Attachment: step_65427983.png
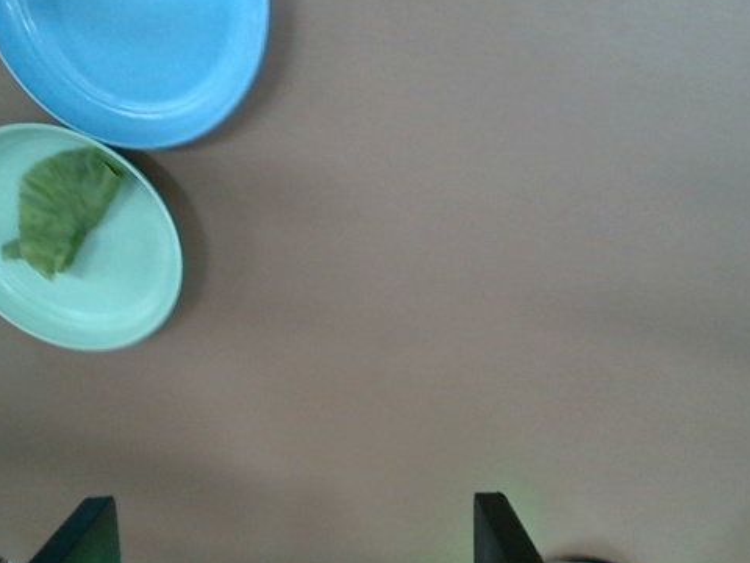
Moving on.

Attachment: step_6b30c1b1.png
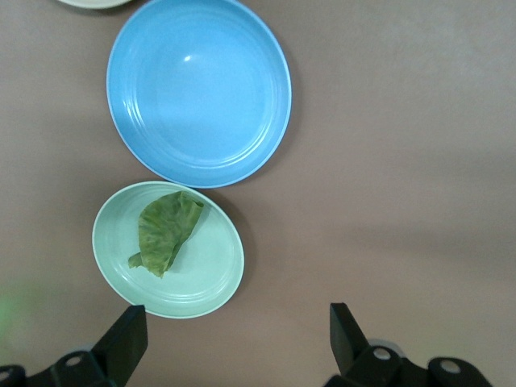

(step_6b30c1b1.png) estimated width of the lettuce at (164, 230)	6 cm
